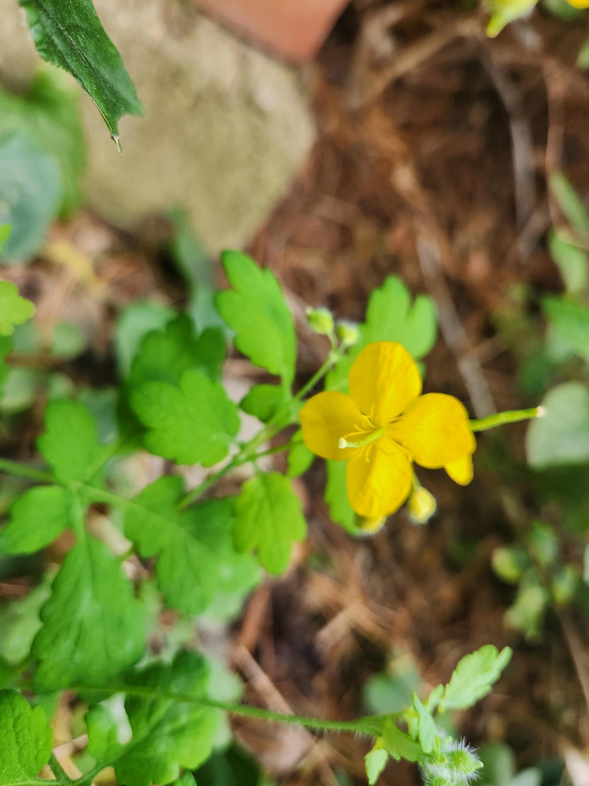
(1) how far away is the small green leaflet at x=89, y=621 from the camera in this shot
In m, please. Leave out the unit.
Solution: 0.131
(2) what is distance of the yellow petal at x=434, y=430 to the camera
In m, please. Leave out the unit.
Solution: 0.120
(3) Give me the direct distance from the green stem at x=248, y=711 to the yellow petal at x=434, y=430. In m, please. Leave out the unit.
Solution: 0.045
